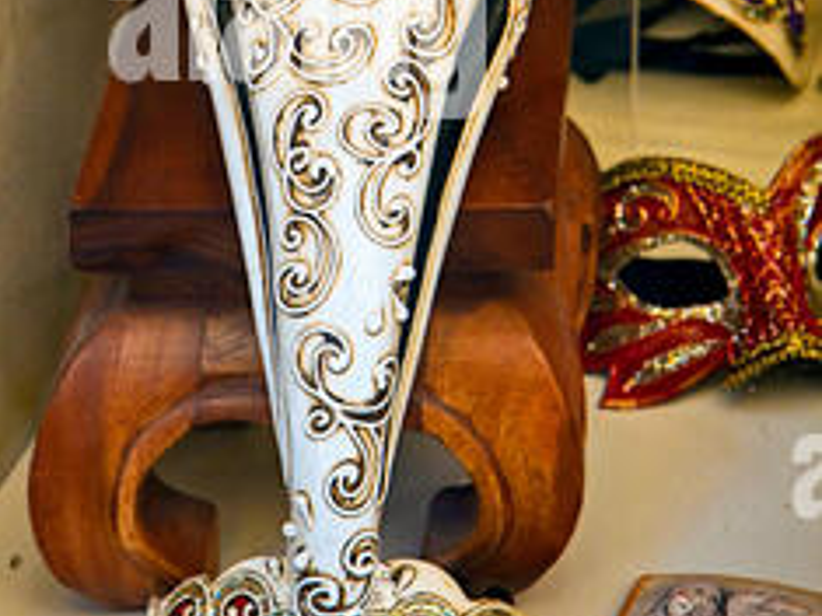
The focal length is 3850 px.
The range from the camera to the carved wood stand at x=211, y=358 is 137 centimeters.
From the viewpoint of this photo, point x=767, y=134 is 169 centimeters away.
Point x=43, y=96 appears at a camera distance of 153 centimeters.
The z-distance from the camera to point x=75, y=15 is 156 centimeters.
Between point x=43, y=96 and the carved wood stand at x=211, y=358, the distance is 20 centimeters.
